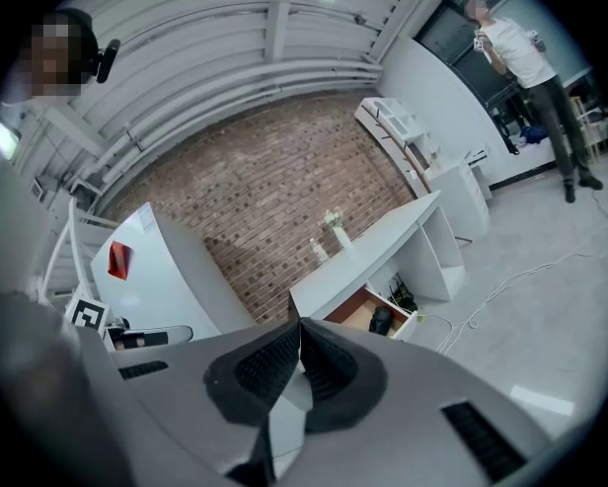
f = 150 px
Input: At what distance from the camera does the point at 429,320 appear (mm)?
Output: 775
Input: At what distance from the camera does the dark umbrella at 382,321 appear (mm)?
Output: 519
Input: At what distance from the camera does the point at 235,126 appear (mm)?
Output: 1133
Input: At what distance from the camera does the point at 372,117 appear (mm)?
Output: 1038
